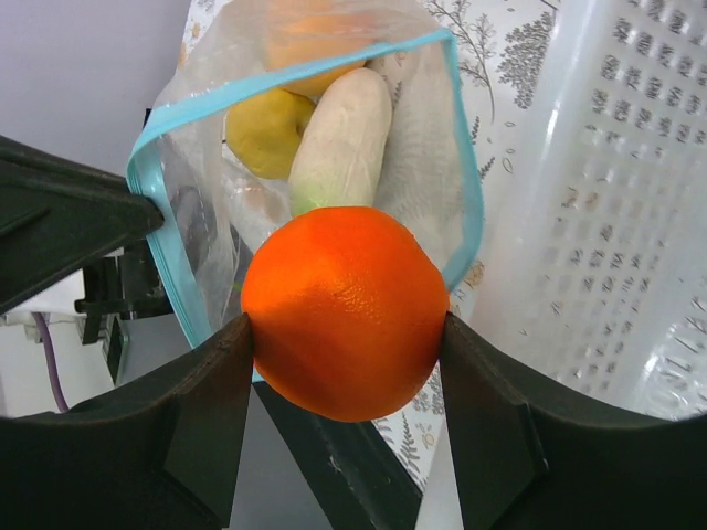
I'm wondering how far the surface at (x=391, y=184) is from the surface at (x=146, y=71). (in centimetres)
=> around 47.4 cm
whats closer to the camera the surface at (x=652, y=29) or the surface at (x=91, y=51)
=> the surface at (x=652, y=29)
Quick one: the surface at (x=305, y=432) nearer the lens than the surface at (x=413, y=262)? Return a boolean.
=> false
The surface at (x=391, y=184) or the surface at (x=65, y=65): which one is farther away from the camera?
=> the surface at (x=65, y=65)
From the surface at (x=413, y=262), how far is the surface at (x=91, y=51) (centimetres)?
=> around 61.0 cm
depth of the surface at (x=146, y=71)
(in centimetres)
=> around 59.8 cm
